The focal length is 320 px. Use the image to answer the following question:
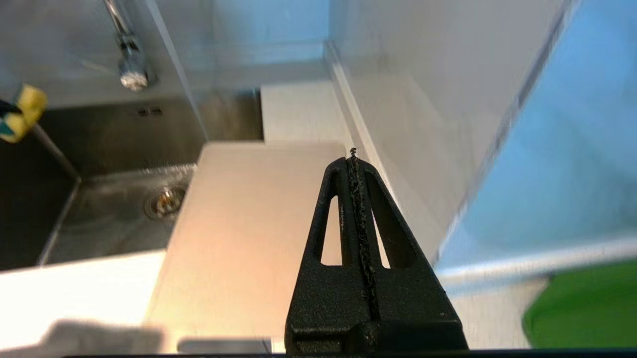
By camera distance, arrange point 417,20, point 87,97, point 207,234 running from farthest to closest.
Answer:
point 87,97, point 207,234, point 417,20

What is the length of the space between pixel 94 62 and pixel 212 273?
0.614 meters

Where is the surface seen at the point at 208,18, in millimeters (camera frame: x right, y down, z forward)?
(-237, -345, 690)

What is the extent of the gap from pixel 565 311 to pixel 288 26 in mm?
702

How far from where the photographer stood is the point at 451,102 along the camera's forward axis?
0.265 meters

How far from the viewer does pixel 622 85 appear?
18.9 cm

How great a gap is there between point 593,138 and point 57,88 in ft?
3.010

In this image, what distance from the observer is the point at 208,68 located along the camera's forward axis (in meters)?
0.750

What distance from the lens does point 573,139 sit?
219 mm

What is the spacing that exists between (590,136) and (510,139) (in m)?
0.062

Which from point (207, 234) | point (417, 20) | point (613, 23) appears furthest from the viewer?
point (207, 234)

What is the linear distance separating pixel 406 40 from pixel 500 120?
0.180m

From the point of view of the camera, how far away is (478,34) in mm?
219

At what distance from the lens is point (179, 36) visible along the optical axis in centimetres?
70.8

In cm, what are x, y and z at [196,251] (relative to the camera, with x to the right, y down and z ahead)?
(-16.4, 9.5, 43.1)

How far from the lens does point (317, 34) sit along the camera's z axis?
2.446ft

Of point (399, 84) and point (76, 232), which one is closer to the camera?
point (399, 84)

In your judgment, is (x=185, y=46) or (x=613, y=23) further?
(x=185, y=46)

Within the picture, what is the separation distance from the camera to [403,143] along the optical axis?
1.248 feet

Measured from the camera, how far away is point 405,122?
0.370 m

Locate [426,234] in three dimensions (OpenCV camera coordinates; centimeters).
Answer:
(11.3, 5.8, 34.4)

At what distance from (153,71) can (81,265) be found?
46.1 centimetres

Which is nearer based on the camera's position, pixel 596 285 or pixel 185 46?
pixel 596 285
